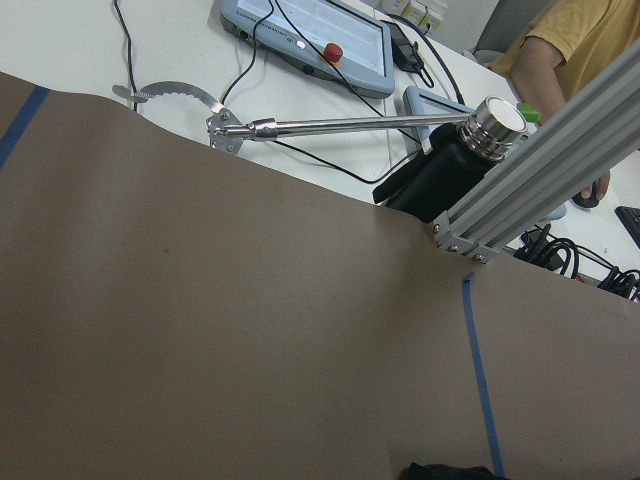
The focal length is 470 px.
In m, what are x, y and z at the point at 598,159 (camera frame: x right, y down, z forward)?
(0.221, -0.066, 0.369)

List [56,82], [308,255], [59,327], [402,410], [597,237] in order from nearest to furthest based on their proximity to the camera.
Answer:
[59,327], [402,410], [308,255], [56,82], [597,237]

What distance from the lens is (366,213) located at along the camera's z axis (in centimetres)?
45.0

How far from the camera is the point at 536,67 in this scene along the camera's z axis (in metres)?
1.071

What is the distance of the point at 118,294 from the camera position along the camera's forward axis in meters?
0.298

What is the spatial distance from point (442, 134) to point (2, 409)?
1.300 ft

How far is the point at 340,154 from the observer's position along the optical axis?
0.660 meters

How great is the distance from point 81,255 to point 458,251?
33.7 centimetres

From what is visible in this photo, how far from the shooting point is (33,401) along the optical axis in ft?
0.807

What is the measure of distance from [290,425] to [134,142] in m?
0.245

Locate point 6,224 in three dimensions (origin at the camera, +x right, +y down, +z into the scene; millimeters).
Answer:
(-196, -11, 289)

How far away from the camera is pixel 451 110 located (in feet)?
2.715

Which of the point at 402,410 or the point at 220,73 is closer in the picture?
the point at 402,410

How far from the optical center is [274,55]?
720 mm

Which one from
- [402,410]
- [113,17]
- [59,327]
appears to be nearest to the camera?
[59,327]

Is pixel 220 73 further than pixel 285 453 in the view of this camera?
Yes

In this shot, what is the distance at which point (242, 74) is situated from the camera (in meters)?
0.658

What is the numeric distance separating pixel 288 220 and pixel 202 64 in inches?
13.74

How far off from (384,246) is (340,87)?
407mm

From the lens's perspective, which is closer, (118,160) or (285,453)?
(285,453)

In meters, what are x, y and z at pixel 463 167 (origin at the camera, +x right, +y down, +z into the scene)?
(0.136, -0.072, 0.444)

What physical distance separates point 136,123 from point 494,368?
0.371 meters

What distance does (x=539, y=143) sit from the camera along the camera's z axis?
0.379m
